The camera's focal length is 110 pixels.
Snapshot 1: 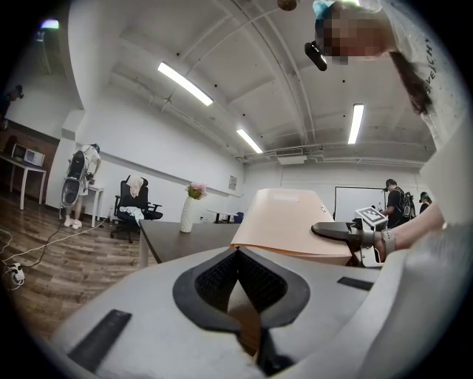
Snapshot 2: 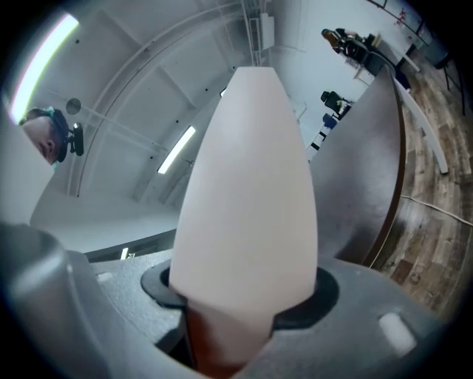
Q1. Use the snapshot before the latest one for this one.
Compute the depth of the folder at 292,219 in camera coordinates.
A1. I'd say 0.27 m.

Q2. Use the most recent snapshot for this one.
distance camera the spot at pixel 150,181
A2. The camera is 2.49 m from the spot at pixel 150,181.

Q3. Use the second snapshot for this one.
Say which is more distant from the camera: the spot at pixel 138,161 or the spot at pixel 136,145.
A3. The spot at pixel 138,161 is the farther one.

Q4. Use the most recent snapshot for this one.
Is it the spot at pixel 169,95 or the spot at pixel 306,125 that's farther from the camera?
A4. The spot at pixel 306,125 is farther.

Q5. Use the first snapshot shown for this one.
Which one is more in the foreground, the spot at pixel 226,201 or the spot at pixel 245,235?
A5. Pretty sure it's the spot at pixel 245,235.

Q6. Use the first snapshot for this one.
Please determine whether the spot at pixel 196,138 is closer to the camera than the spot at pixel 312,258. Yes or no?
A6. no

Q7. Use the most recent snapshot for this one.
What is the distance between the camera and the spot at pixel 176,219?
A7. I'd estimate 3.31 m.

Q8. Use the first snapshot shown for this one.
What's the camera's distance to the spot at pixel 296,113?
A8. I'd estimate 2.30 m.

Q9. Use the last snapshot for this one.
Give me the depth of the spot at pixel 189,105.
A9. Maybe 2.23 m.

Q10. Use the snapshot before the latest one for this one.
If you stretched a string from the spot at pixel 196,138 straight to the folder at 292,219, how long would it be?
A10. Roughly 3.85 m in a straight line.

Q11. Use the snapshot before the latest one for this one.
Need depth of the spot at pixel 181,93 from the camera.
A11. The camera is 2.11 m from the spot at pixel 181,93.

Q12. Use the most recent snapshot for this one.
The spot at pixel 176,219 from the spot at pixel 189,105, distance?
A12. It comes to 3.31 m.

